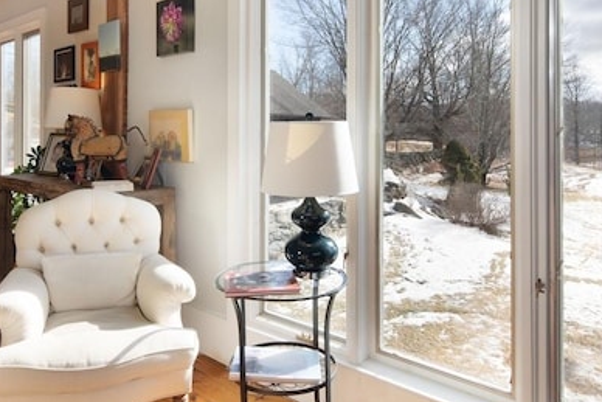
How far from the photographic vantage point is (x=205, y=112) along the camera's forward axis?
9.57ft

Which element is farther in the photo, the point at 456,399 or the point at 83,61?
the point at 83,61

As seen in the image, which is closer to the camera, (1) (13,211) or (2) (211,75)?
(2) (211,75)

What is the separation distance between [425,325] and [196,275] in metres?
1.35

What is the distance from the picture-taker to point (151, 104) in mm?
3289

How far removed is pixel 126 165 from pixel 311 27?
1.51 metres

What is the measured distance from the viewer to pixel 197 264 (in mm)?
3045

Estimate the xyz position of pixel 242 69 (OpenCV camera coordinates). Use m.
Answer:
(-0.29, -0.65, 2.69)

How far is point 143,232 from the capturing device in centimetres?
255

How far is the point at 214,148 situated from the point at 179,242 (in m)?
0.64

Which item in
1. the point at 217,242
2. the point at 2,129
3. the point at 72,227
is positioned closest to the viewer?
the point at 72,227

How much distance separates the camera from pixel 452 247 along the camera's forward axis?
2.15 m

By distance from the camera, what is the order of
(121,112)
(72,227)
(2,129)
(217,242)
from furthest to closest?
1. (2,129)
2. (121,112)
3. (217,242)
4. (72,227)

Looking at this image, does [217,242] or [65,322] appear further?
[217,242]

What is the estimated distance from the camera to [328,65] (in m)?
2.45

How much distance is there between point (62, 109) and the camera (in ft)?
10.9

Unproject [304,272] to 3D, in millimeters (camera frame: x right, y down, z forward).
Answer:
(12, 263, 2101)

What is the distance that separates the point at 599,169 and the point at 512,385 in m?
0.79

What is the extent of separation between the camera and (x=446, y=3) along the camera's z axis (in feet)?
6.84

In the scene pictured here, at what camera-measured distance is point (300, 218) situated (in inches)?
82.2

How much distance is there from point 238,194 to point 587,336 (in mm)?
1612

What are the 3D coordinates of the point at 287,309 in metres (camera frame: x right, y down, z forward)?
(-0.07, 0.52, 2.75)

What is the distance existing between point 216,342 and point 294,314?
1.62 feet
